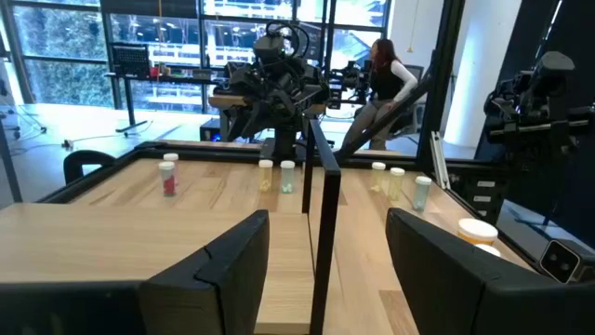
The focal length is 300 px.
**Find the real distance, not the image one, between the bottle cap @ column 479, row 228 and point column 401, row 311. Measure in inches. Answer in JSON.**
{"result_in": 5.9}

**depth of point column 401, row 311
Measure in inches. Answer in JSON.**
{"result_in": 12.9}

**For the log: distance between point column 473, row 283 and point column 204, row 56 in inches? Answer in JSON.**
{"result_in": 150.0}

